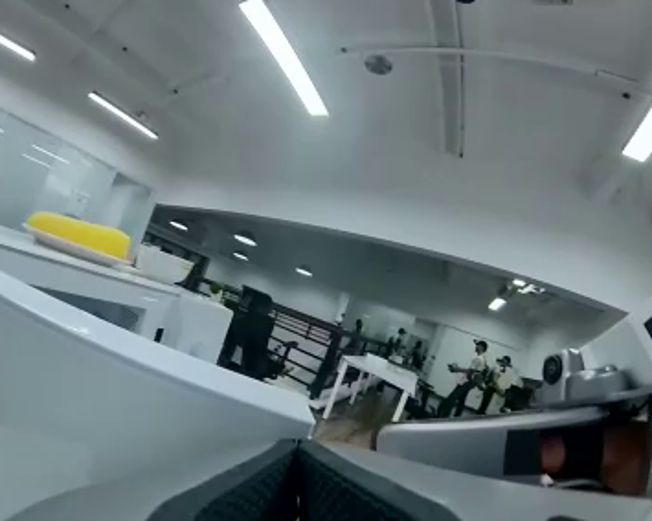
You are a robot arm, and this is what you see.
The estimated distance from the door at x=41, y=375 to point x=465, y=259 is 3.26 m.
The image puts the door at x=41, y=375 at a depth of 0.08 m.
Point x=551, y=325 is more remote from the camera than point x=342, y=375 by 1.82 m.
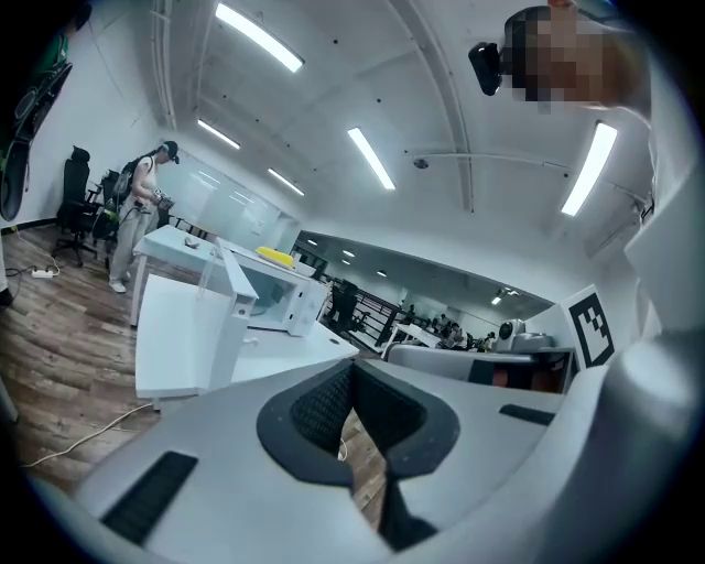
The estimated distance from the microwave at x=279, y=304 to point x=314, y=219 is 5.35 m.
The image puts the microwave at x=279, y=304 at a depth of 0.68 m.
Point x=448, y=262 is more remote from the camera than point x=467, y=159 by 1.12 m.
